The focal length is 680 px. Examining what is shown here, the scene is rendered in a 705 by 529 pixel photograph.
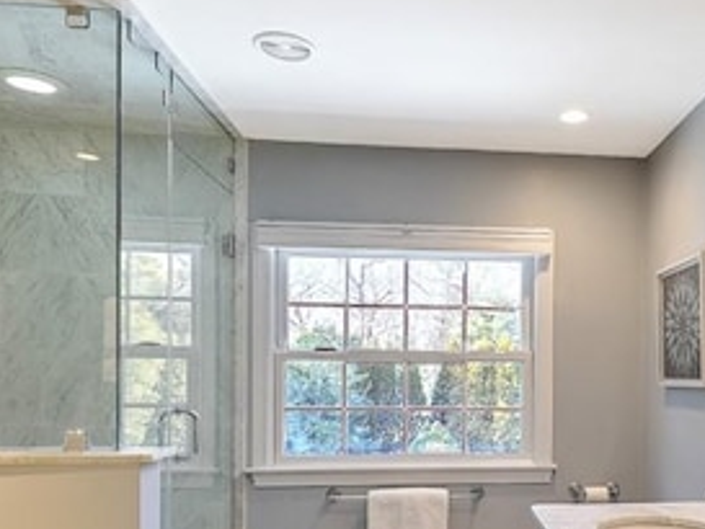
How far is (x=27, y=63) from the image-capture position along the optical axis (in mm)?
2521

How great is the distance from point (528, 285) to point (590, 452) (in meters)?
0.83

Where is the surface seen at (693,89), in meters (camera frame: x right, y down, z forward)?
(1.19, -0.61, 2.28)

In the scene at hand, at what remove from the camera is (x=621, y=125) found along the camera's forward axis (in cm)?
266

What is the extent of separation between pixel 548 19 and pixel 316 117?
1159 mm

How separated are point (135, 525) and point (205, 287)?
119cm

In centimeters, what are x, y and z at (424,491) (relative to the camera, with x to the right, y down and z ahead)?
(31, 97, 282)

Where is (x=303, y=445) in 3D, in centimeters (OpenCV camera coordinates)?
(-20, 81, 307)

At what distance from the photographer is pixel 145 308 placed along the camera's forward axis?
2441 mm

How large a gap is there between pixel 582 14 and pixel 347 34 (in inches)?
27.5

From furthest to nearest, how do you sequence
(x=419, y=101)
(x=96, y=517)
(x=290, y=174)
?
(x=290, y=174) → (x=419, y=101) → (x=96, y=517)

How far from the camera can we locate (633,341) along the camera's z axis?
114 inches

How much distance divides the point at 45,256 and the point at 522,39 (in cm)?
171

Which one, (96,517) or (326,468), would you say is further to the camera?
(326,468)

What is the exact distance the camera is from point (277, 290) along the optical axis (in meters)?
3.18

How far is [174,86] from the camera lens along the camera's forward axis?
265 cm

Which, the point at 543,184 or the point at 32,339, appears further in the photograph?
the point at 543,184

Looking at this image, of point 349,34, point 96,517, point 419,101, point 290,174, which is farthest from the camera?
point 290,174

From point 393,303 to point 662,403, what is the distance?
1271 mm

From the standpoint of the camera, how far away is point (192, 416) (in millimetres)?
2665

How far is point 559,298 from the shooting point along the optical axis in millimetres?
2962

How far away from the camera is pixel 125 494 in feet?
6.13

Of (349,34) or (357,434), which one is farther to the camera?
(357,434)
